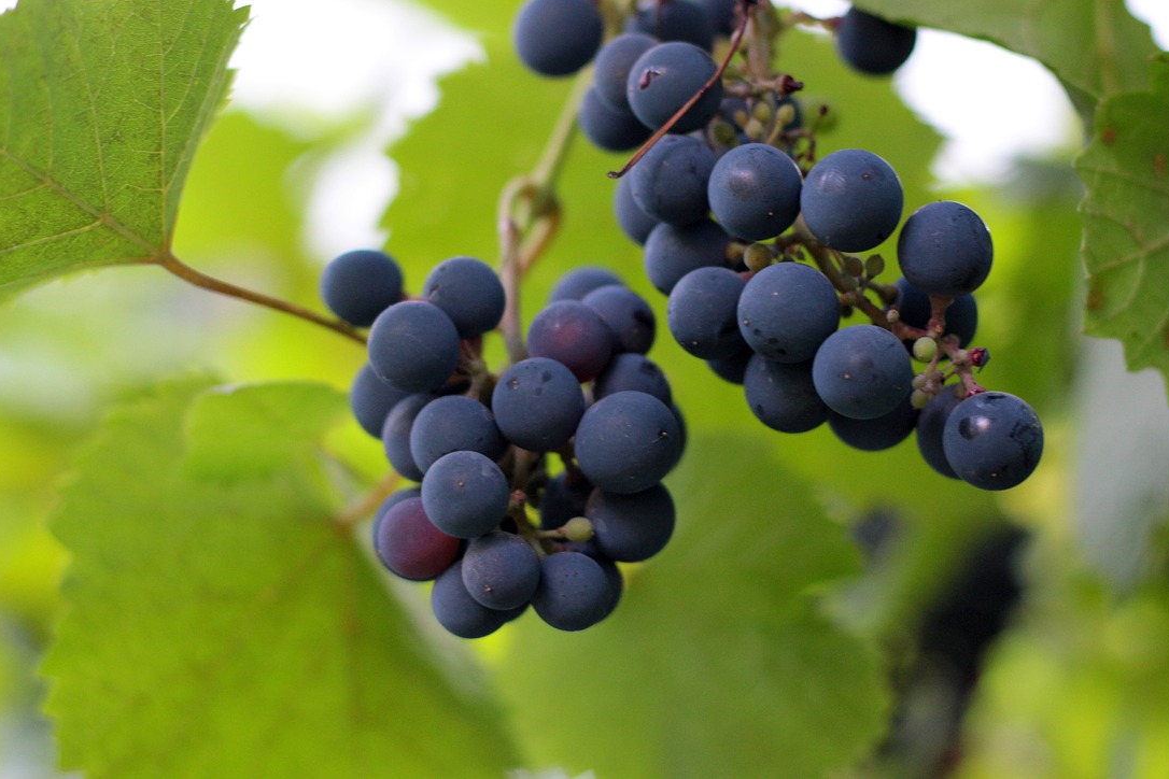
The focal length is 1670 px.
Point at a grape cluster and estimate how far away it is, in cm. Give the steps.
Location: (511, 440)
Opposite edges: (382, 253), (605, 613)
Size in pixels = √((605 - 382)² + (613 - 253)²) = 423 px
Real size ≈ 6.5 cm
Distance = focal length × real size / size in pixels = 1670 × 6.5 / 423 = 25.7 cm
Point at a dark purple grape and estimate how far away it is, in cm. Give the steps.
Location: (627, 441)
Opposite edges: (580, 466), (675, 416)
Size in pixels = √((675 - 580)² + (466 - 416)²) = 107 px
Real size ≈ 1.6 cm
Distance = focal length × real size / size in pixels = 1670 × 1.6 / 107 = 25.0 cm
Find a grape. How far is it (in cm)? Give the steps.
Location: (851, 200)
Opposite edges: (837, 151), (864, 249)
Size in pixels = √((864 - 837)² + (249 - 151)²) = 102 px
Real size ≈ 1.4 cm
Distance = focal length × real size / size in pixels = 1670 × 1.4 / 102 = 22.9 cm
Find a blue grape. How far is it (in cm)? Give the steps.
Location: (788, 311)
Opposite edges: (745, 340), (832, 283)
Size in pixels = √((832 - 745)² + (340 - 283)²) = 104 px
Real size ≈ 1.5 cm
Distance = focal length × real size / size in pixels = 1670 × 1.5 / 104 = 24.1 cm
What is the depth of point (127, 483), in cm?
34.1
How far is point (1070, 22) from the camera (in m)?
0.316
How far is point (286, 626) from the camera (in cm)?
33.7
